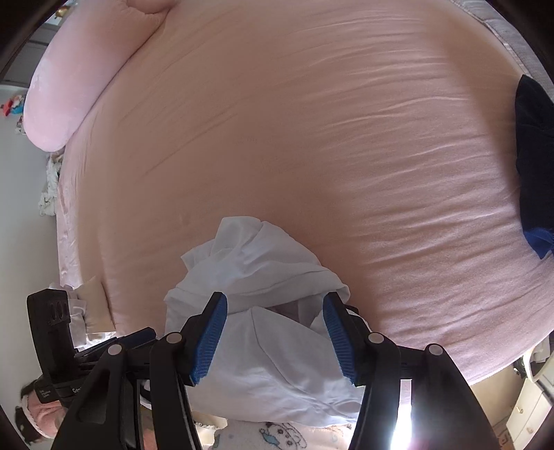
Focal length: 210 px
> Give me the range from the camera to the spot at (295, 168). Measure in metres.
About 0.187 metres.
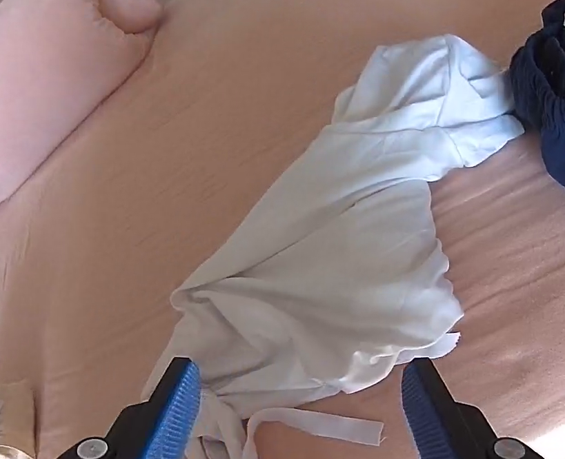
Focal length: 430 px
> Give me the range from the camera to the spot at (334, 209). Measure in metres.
About 0.317 metres.
